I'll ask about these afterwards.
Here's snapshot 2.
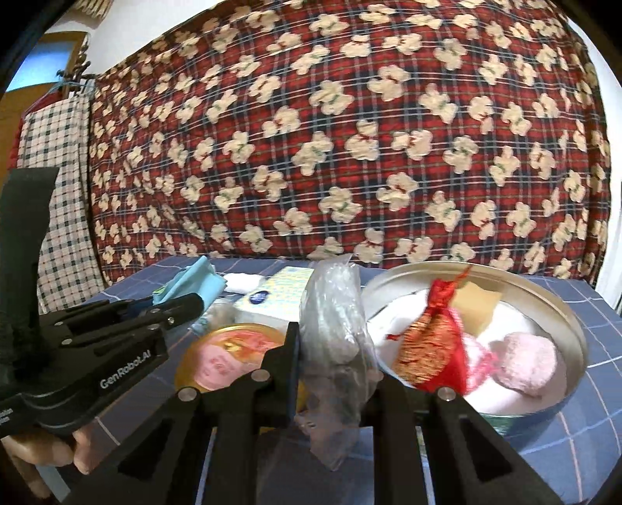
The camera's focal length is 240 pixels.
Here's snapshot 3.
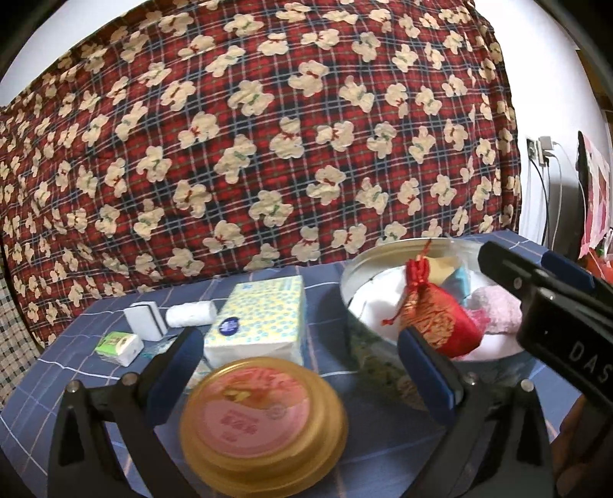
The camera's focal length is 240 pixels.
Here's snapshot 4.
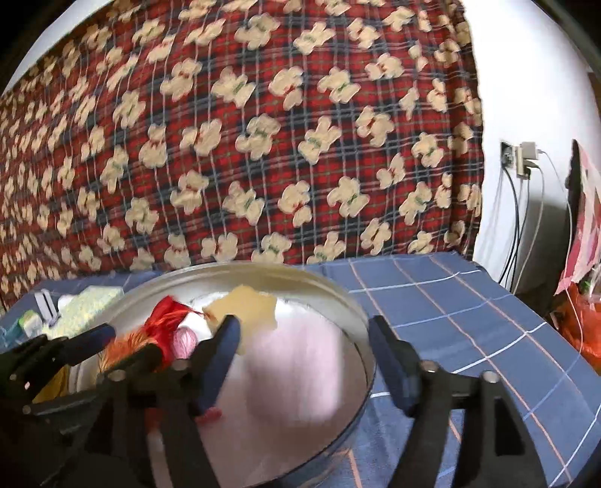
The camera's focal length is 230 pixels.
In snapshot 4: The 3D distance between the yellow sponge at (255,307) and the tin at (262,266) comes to 0.061 m.
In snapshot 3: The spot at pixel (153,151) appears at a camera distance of 0.334 m.
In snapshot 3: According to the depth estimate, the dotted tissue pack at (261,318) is 0.221 m from the camera.
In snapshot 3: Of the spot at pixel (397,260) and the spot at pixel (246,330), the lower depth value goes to the spot at pixel (246,330).
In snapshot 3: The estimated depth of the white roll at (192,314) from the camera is 0.305 m.
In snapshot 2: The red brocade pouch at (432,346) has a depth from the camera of 0.154 m.
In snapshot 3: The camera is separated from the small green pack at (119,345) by 0.232 m.
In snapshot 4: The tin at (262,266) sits 0.281 m from the camera.
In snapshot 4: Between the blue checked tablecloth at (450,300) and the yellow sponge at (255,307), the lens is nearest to the yellow sponge.
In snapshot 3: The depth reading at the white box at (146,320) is 0.273 m.
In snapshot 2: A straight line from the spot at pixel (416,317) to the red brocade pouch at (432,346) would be 0.143 m long.
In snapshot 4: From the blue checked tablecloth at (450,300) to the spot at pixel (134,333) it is 0.393 m.
